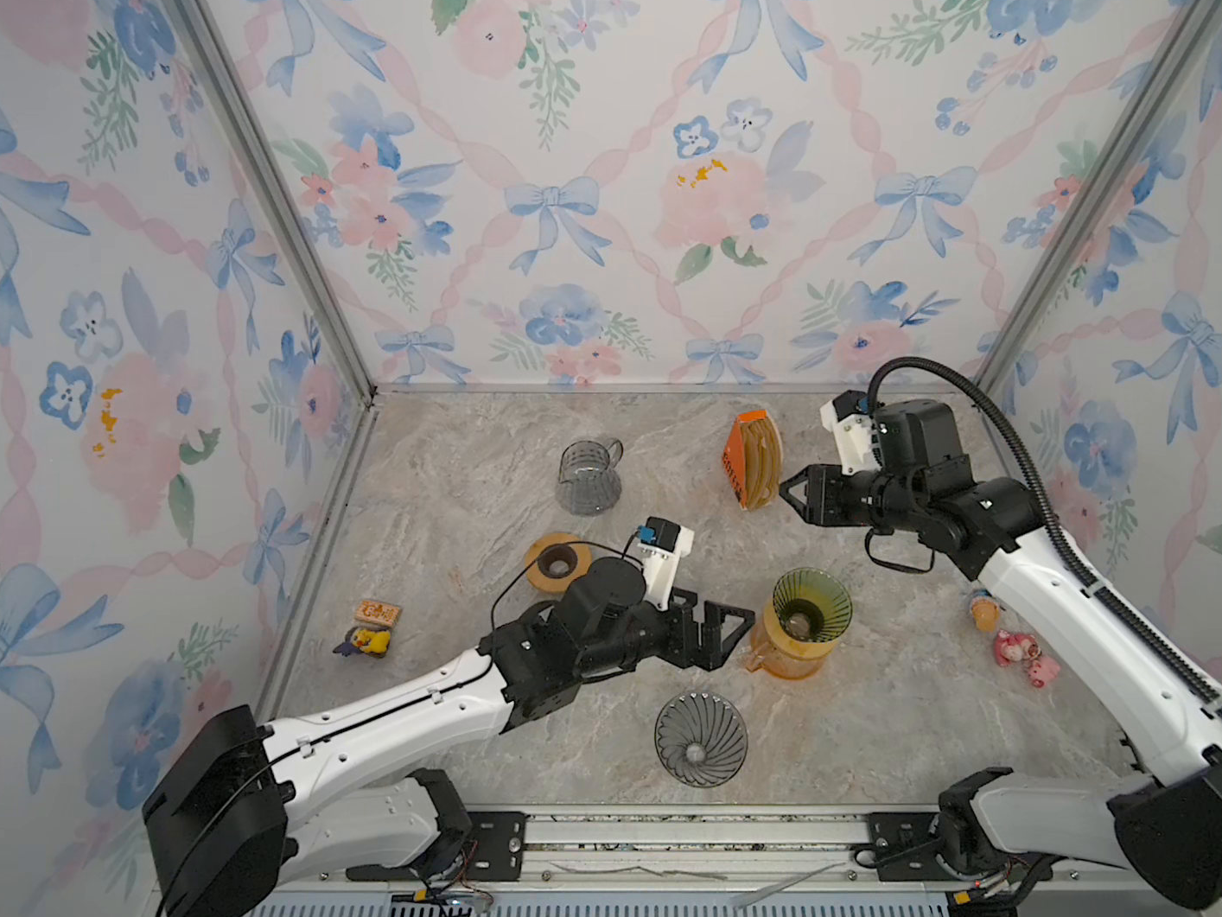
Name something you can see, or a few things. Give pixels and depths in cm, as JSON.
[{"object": "orange coffee filter packet", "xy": [754, 456], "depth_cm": 105.1}, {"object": "orange glass carafe", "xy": [773, 650], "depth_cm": 84.0}, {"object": "green glass dripper", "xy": [811, 605], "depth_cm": 84.9}, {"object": "clear grey glass pitcher", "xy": [589, 480], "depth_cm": 100.7}]
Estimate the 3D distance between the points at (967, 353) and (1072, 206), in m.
0.311
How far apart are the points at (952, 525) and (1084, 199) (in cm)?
74.1
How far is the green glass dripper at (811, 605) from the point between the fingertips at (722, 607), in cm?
17.0
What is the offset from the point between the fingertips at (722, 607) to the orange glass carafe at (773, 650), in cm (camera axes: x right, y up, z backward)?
7.8, -7.9, -9.8
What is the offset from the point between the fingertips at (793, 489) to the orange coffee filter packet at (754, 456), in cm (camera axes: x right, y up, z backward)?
-0.1, 4.0, -26.1
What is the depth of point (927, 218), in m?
1.023
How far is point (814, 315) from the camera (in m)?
1.167
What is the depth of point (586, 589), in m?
0.568
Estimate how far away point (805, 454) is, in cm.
115.5
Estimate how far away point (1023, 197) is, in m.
1.000
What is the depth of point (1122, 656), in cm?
44.9
